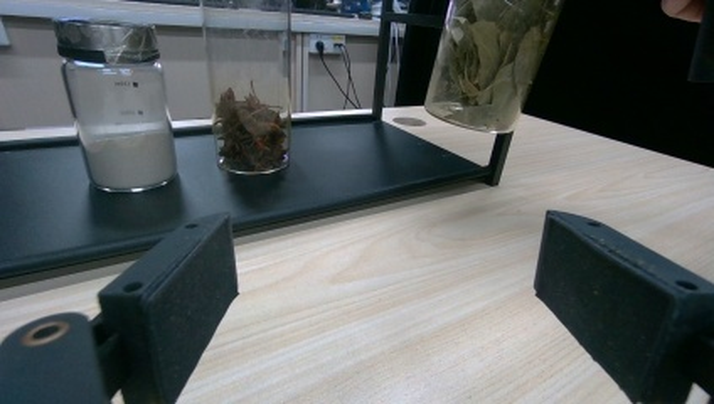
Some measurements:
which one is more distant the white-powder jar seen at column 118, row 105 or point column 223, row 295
white-powder jar seen at column 118, row 105
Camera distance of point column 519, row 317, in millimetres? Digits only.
188
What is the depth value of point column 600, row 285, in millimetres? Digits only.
76
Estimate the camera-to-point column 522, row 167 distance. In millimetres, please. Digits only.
396
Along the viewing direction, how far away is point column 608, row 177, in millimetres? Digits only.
390
